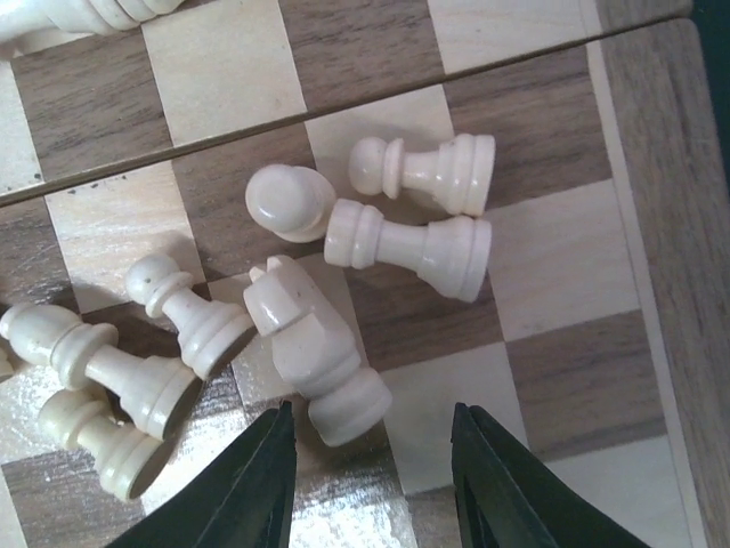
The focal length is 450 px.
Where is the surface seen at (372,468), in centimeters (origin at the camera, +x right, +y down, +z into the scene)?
(0.3, 4.5, 10.3)

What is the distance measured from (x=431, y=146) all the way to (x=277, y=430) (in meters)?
0.07

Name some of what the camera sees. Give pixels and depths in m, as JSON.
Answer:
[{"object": "fallen knight", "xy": [314, 348], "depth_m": 0.087}]

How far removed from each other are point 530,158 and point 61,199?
105 mm

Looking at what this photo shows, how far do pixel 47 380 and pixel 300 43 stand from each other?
0.315 feet

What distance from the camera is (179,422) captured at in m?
0.10

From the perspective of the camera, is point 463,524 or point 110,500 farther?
point 110,500

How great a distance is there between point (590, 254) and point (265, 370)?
7.7cm

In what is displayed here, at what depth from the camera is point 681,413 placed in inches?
3.90

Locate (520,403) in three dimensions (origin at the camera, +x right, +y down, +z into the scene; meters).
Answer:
(0.036, 0.029, 0.100)

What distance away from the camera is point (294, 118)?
97mm

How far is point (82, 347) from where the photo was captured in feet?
0.30

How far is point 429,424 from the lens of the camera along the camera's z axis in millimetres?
101

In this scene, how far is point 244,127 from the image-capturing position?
97 millimetres

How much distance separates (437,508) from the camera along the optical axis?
4.05 inches

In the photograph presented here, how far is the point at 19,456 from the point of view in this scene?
0.10 meters
